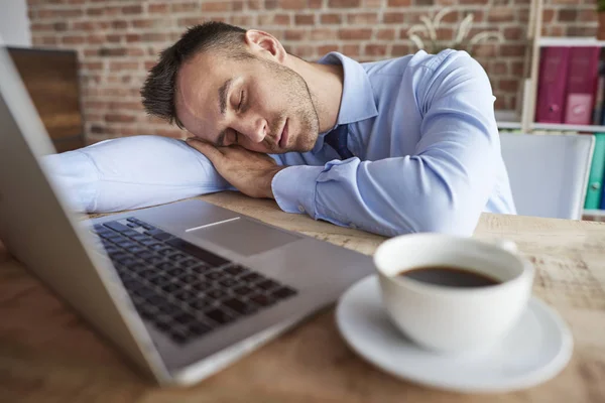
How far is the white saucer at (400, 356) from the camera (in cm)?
38.5
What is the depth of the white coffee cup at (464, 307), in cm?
37.4
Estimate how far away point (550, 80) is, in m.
2.195
